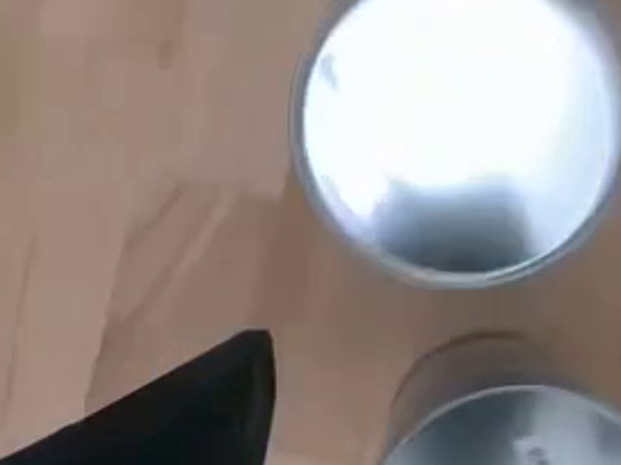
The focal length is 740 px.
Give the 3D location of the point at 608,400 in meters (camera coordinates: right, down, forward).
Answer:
(0.097, 0.055, 0.228)

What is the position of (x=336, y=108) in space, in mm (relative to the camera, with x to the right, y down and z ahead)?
(6, -26, 155)

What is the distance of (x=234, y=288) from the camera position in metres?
0.250

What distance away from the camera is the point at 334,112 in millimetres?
155

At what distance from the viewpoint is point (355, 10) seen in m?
0.153

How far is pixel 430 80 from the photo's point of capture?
0.150m

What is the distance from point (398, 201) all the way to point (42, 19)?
0.549ft

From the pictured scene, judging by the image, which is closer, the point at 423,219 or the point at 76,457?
the point at 76,457

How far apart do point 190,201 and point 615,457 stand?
16.0cm

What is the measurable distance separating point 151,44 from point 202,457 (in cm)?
19.8

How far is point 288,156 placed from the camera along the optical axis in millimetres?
249

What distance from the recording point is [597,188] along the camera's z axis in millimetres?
141

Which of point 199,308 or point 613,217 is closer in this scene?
point 613,217

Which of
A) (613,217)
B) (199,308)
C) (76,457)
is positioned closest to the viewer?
(76,457)

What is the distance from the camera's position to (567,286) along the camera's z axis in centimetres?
23.1

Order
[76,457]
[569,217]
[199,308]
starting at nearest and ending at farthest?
[76,457], [569,217], [199,308]

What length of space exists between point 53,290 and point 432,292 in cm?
12.4

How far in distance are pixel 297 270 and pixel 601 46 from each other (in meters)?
0.132

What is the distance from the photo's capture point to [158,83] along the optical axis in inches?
10.11

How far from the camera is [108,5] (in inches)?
10.26

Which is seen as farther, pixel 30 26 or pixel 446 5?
pixel 30 26

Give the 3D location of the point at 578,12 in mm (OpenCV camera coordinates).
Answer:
(54, -45, 142)
